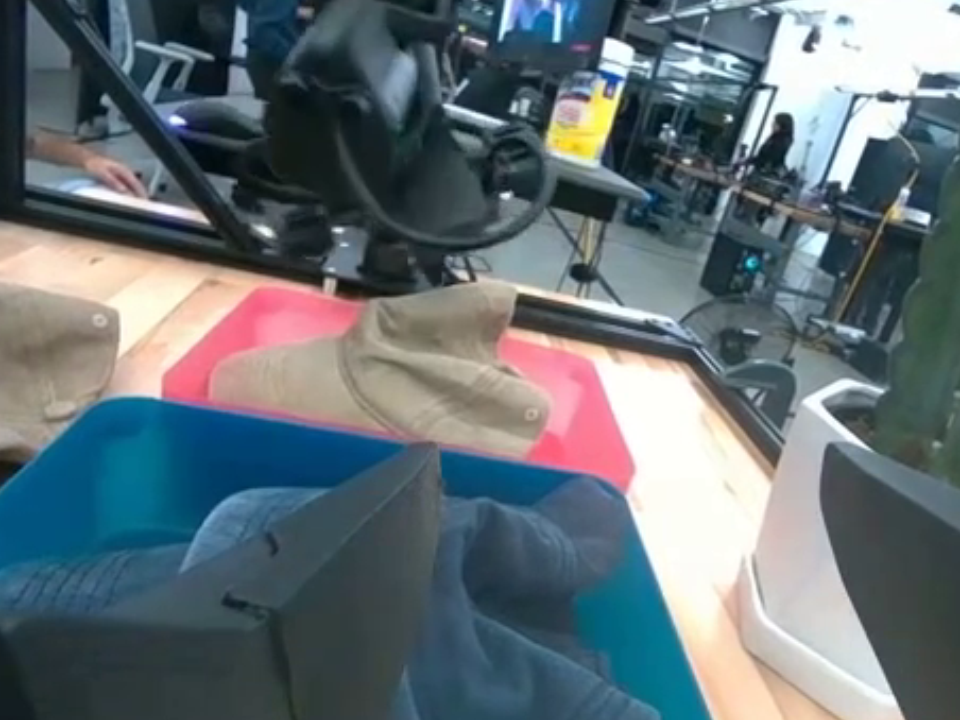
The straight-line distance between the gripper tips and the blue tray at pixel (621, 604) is 24.3 cm.
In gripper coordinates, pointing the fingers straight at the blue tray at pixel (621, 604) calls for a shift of 1.1 cm to the right and 17.3 cm down.
